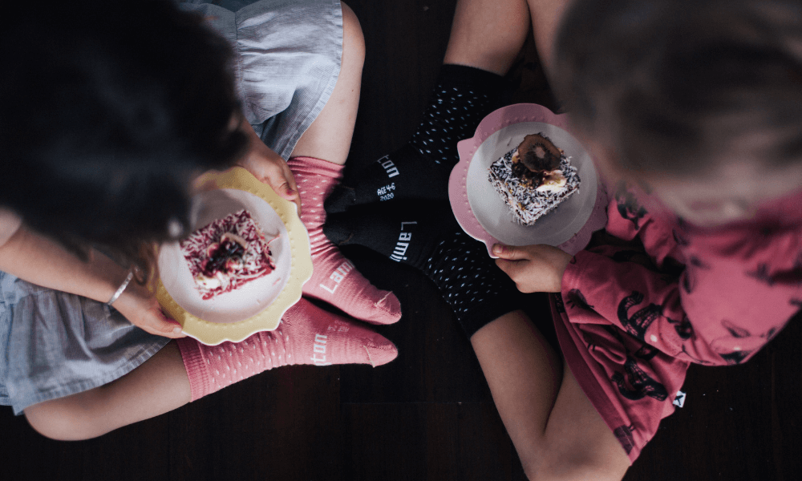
Question: What is the distance between the camera and the black sock near x=432, y=256? I need it in metres.
Answer: 0.617 m

Question: If I'm looking through this camera, how far away is the pink ribbed sock near x=284, y=349? I need it in metres.
Answer: 0.588 m

Question: How distant is the pink ribbed sock near x=284, y=349 from the yellow scalloped plate near x=253, y=294? I need it in metres.
Answer: 0.098 m

Question: Taking depth into account, what's the distance between the pink scalloped plate near x=488, y=201 and the lamington cake near x=227, y=254? I need it in metres.
Answer: 0.274 m

Question: What depth does the camera see the yellow scalloped plate near x=253, y=294 at? I need it in metres.
Answer: 0.520 m

